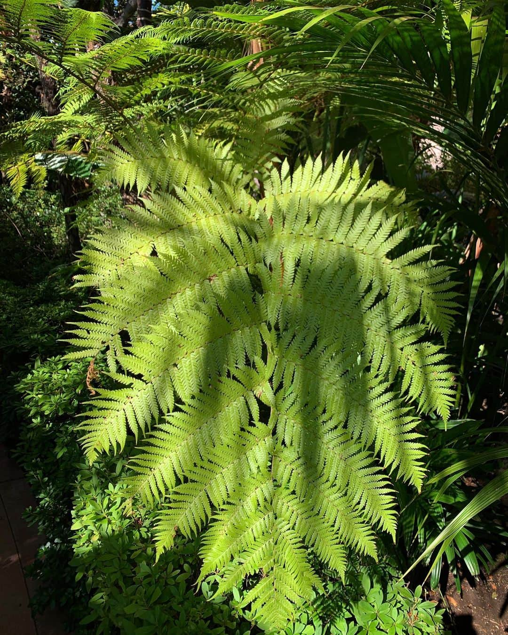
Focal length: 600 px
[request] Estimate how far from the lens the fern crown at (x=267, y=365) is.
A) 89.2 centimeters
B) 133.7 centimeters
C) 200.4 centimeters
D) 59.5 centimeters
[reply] B
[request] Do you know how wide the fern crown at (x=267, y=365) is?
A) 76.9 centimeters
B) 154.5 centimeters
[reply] A
